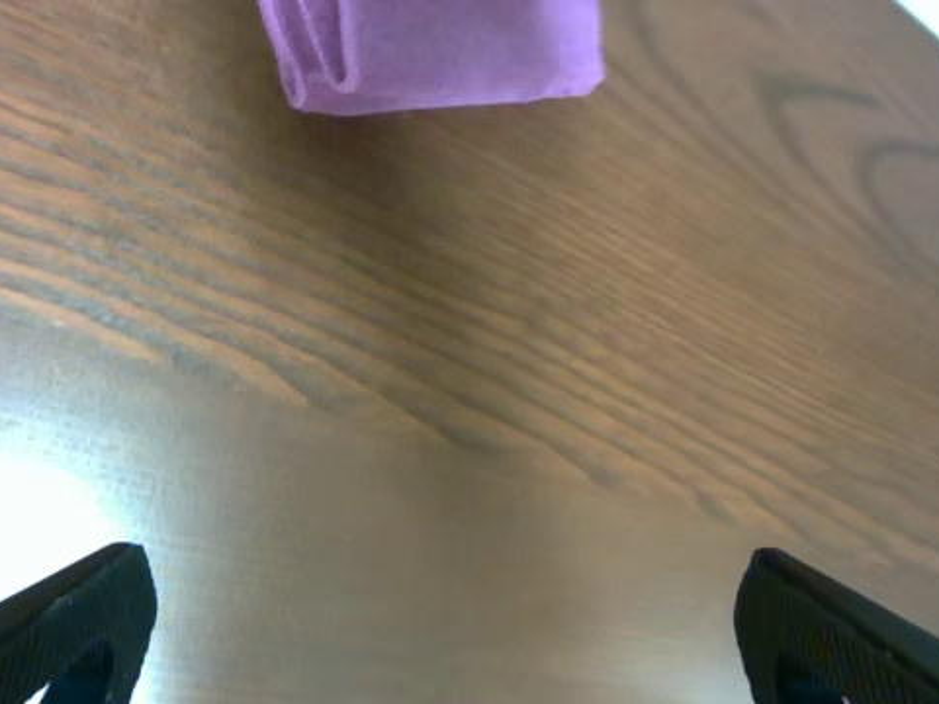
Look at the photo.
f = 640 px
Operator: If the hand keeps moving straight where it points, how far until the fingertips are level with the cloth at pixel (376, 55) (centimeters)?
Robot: 18.8
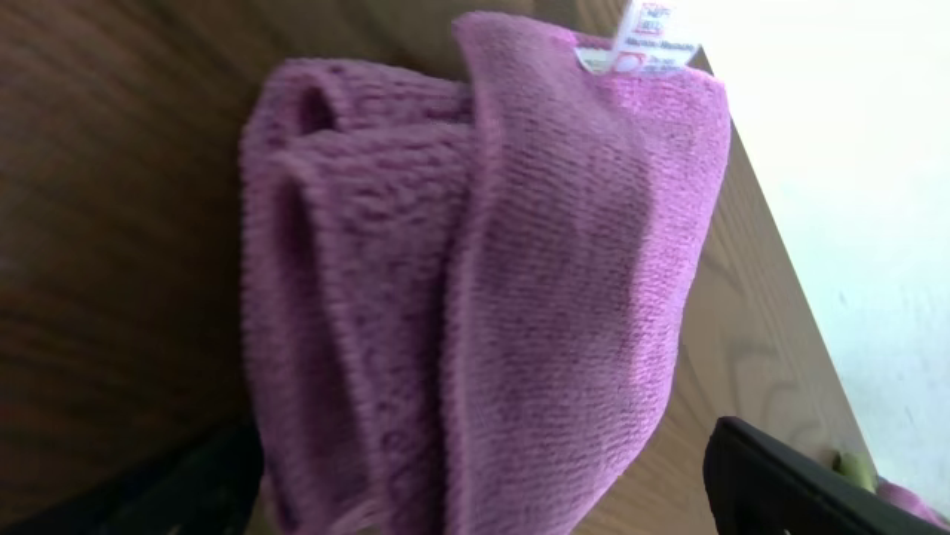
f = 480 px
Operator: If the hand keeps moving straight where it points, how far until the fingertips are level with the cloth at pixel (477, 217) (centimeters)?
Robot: 0.8
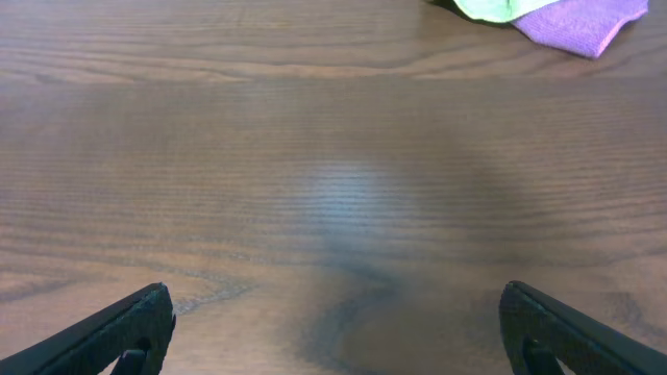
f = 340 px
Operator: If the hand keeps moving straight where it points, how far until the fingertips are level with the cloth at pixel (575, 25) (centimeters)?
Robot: 24.5
